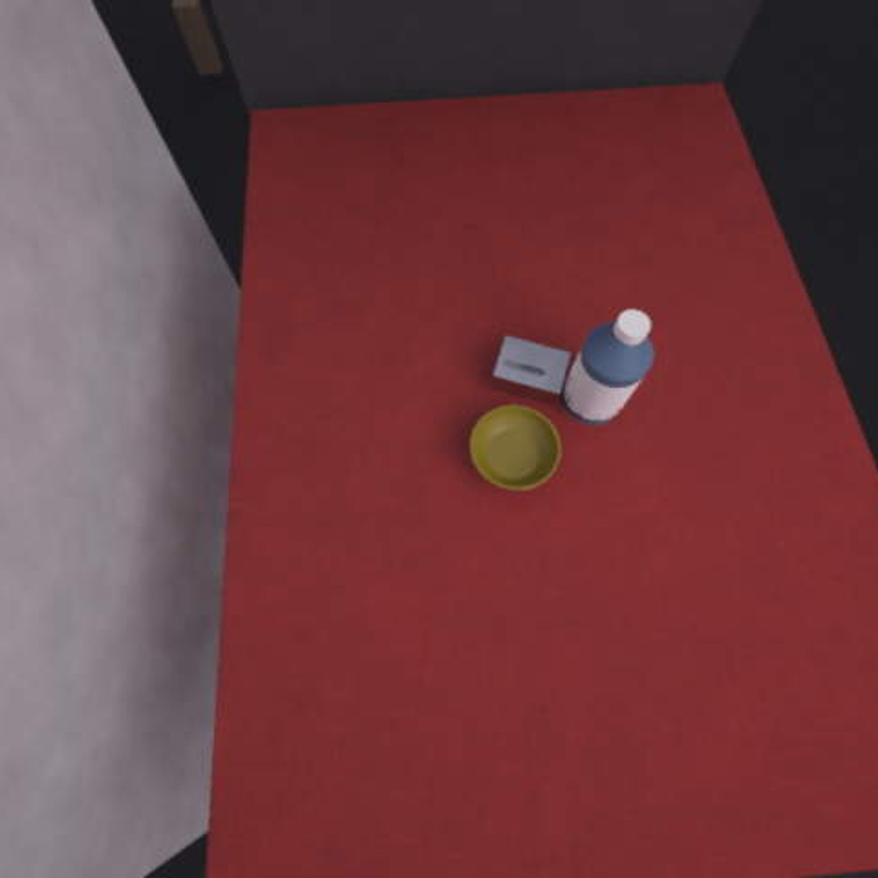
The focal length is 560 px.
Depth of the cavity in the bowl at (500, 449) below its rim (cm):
2.4
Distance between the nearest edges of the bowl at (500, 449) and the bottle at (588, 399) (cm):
3.8
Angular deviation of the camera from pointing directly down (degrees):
22
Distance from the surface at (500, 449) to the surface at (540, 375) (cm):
9.8
